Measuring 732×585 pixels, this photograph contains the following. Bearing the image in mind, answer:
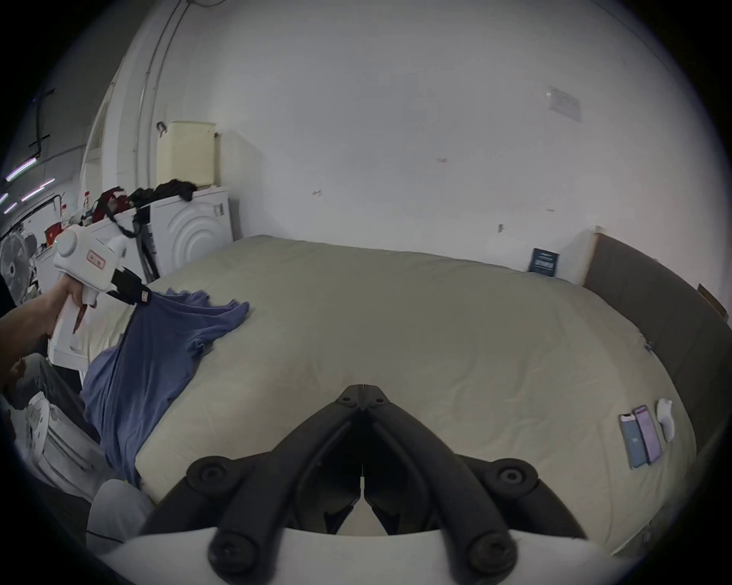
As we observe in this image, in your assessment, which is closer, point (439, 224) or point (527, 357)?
point (527, 357)

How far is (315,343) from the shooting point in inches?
16.59

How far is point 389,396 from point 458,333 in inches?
9.39

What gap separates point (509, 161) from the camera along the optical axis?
75.8 centimetres

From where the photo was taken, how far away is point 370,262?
84.8 centimetres

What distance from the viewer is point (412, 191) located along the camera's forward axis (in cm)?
96.6

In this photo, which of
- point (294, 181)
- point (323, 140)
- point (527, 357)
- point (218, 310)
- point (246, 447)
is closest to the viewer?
point (246, 447)

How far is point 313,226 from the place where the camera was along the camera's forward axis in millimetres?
1183

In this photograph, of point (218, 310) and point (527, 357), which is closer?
point (527, 357)

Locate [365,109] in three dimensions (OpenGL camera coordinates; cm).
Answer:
(-0.3, 91.6, -82.5)

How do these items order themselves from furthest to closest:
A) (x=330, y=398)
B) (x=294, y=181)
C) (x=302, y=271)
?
(x=294, y=181) > (x=302, y=271) > (x=330, y=398)

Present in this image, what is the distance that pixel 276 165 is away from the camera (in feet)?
3.52

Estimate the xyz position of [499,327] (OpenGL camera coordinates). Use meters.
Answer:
(0.342, -0.088, -0.483)

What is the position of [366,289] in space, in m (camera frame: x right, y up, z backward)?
(0.001, 0.010, -0.637)

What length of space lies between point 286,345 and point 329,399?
157mm

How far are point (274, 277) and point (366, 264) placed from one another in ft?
1.13

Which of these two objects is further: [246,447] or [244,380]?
[244,380]

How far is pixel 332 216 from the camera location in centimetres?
113.0

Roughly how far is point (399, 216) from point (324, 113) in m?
0.71

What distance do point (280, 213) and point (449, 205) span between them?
963 millimetres

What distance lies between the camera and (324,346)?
41.6cm

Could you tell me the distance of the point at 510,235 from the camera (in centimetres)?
91.4

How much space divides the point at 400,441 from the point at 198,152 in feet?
5.48
